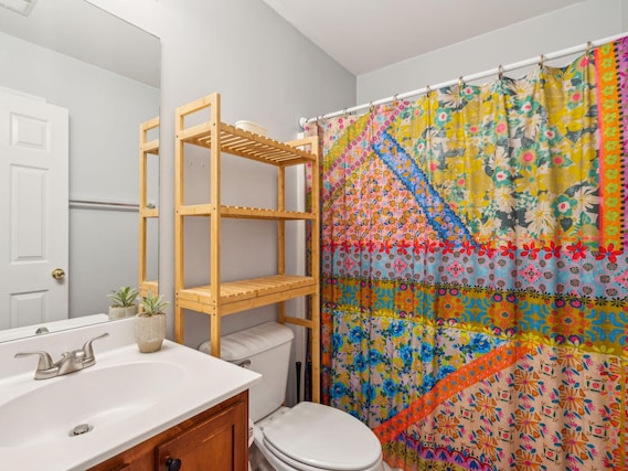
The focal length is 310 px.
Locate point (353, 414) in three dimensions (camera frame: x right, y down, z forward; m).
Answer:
(0.22, 1.01, 1.79)

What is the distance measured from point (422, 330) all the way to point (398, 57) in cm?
186

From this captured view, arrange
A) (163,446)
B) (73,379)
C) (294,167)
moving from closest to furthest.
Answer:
(163,446) → (73,379) → (294,167)

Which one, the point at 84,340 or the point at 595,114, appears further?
the point at 595,114

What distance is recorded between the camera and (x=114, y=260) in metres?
1.11

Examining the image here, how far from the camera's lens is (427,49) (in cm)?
216

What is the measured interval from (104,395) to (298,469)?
0.71m

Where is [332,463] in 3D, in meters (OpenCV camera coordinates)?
(0.06, 0.80, 1.11)

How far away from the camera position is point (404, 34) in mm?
1989

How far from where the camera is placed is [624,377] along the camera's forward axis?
3.99ft

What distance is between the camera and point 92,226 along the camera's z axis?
1053 mm

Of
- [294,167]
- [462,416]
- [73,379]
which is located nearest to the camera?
[73,379]

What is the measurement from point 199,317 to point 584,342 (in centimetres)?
157

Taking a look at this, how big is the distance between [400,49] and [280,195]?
1341 millimetres

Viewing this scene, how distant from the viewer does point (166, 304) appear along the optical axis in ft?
3.70

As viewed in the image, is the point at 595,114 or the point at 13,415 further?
the point at 595,114

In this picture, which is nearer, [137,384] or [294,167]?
[137,384]

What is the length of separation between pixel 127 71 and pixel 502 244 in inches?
65.7

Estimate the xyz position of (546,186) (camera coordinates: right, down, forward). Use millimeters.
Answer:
(955, -200, 1331)

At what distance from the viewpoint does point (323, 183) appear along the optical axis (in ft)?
6.19

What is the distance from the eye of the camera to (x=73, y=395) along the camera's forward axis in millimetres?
877

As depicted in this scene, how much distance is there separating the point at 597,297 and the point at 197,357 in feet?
4.97

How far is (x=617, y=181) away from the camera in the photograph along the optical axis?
3.98 feet
